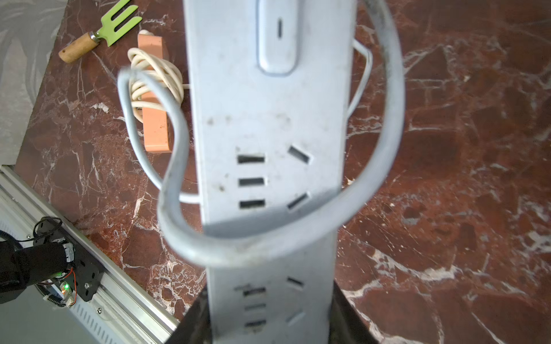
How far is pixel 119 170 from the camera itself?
14.57 inches

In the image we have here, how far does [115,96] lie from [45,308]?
0.44m

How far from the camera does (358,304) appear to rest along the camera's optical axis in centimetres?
24.4

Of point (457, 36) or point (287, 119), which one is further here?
point (457, 36)

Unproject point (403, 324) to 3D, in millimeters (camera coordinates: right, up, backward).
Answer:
(160, -169, -229)

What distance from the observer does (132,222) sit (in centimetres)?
35.6

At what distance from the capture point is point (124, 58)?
379 millimetres

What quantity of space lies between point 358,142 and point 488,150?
0.437 feet

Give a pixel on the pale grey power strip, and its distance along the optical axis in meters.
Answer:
(268, 118), 0.052 meters

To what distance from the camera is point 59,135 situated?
42.6cm

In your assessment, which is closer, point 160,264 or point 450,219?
point 450,219

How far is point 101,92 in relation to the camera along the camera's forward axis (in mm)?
394

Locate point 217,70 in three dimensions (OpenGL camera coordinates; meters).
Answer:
(-0.013, 0.023, -0.047)

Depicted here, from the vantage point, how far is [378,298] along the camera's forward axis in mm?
238

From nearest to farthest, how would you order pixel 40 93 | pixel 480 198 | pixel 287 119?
1. pixel 287 119
2. pixel 480 198
3. pixel 40 93

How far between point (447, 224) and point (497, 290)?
76mm

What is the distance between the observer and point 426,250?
0.744 feet

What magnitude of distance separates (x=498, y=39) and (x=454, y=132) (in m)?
0.10

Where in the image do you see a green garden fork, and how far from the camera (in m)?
(101, 33), 0.391 m
